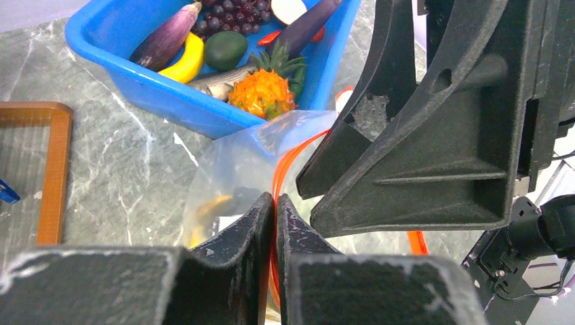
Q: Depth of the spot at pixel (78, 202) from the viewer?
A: 0.363 meters
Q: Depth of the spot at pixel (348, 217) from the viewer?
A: 0.129 meters
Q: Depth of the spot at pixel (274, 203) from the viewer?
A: 0.132 meters
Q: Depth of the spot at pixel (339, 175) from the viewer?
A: 0.167 meters
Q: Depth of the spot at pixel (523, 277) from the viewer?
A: 0.482 meters
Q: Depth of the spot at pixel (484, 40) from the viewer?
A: 0.093 meters
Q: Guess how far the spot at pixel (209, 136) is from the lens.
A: 0.442 meters
